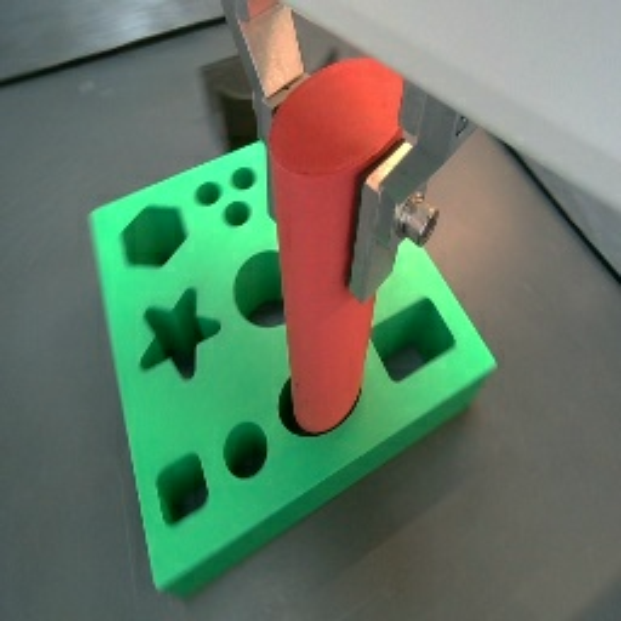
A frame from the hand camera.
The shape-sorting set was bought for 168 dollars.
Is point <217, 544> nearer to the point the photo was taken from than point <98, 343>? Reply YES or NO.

YES.

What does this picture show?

A metal gripper holds a red cylinder upright in a round hole of a green block that has holes of various shapes, including a star and a hexagon.

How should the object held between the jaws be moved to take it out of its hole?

Keep a steady grip and pull it straight up along its length so it doesn't jam against the rim.

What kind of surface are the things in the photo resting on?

They rest on a plain, smooth grey surface.

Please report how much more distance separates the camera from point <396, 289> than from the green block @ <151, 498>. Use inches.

2.4 inches.

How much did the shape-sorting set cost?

It cost 168 dollars.

